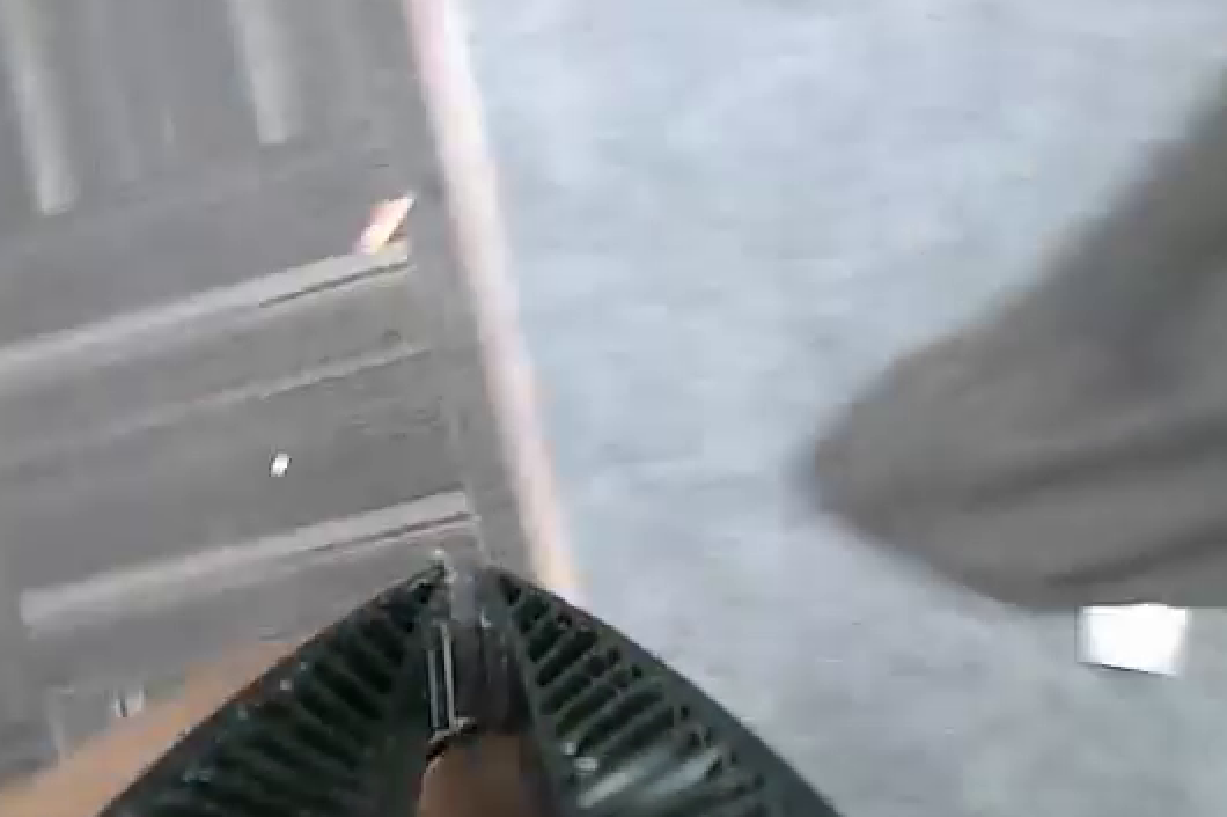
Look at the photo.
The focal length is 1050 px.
What's the span of the small white tag at [1135, 642] along its longest direction in centimeters? A rough figure will do.
2 cm
Estimate how far from the lens the small white tag at [1135, 642] is.
A: 42 cm
B: 21 cm
B: 21 cm
